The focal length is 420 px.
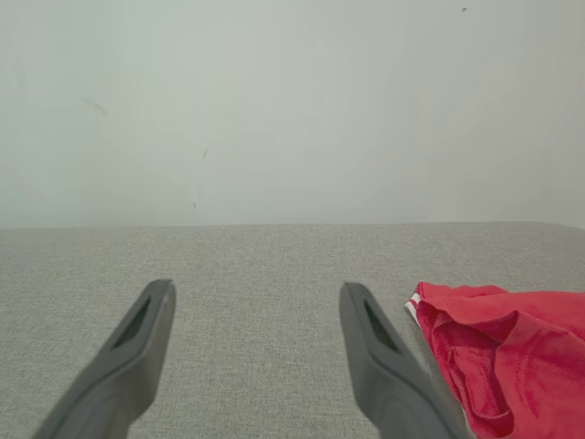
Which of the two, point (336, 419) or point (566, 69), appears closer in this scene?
point (336, 419)

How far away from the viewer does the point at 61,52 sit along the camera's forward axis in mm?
581

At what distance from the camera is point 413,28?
596 millimetres

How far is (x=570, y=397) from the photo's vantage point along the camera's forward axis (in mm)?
213

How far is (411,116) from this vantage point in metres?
0.655

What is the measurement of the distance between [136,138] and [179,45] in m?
0.159

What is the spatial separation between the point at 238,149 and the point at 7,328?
44.1cm

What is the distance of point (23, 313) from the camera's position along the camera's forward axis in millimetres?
301

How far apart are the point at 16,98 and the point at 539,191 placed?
85.1 cm

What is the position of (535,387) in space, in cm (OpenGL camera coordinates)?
(12.3, -8.6, -21.8)

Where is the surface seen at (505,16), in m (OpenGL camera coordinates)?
(0.289, 0.277, -0.595)

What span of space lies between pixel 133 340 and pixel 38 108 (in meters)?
0.671

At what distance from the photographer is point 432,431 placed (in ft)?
0.221

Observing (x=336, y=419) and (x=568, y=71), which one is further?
(x=568, y=71)

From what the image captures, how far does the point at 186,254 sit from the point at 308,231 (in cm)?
13.1

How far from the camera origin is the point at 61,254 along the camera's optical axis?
1.272 feet

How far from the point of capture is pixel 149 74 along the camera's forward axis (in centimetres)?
60.3

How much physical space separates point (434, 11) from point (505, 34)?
0.108m

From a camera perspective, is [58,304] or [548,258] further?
[548,258]

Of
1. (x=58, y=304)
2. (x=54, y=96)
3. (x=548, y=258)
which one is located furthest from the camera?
(x=54, y=96)

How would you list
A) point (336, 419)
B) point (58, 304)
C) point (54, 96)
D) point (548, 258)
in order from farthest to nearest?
1. point (54, 96)
2. point (548, 258)
3. point (58, 304)
4. point (336, 419)

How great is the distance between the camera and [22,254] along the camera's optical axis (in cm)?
38.7

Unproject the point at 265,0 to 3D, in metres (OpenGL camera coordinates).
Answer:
(-0.038, 0.294, -0.567)
